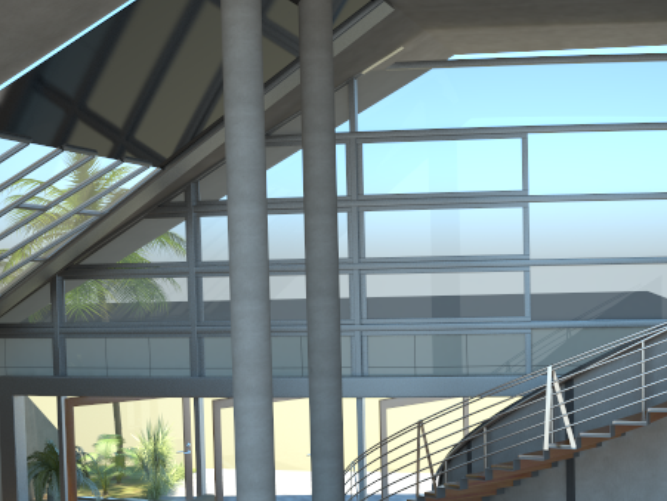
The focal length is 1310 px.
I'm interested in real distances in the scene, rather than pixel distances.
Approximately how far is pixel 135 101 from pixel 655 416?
7.10 meters

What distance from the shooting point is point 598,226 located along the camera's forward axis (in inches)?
717

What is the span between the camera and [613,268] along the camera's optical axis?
59.6ft

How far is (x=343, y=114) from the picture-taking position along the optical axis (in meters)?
19.1

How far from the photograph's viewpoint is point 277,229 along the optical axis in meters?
19.4

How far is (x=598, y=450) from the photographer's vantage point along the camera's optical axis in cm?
1335

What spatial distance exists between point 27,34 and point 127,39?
52.0 inches

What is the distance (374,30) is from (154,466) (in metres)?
8.07

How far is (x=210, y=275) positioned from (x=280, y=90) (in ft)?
11.4

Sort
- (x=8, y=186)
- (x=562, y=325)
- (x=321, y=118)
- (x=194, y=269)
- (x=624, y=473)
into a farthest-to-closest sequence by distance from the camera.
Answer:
(x=194, y=269), (x=562, y=325), (x=8, y=186), (x=321, y=118), (x=624, y=473)

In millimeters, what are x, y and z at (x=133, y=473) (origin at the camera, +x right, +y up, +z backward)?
(-3125, -3521, -20946)

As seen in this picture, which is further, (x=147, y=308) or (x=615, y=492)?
(x=147, y=308)

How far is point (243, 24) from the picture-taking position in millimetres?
12800

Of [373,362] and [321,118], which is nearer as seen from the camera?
[321,118]

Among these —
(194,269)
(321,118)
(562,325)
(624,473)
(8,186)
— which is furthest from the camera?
(194,269)

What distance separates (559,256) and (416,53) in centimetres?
373

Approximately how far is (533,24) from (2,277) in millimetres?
8312

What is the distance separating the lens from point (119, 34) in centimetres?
1361

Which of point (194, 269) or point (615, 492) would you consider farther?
point (194, 269)

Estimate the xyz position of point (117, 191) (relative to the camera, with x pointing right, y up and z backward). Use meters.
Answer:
(-2.89, 0.78, -18.43)

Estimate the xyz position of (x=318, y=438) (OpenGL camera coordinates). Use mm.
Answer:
(-172, -2134, -14933)

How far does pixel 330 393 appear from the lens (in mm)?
14928

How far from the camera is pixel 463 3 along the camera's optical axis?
1688 cm
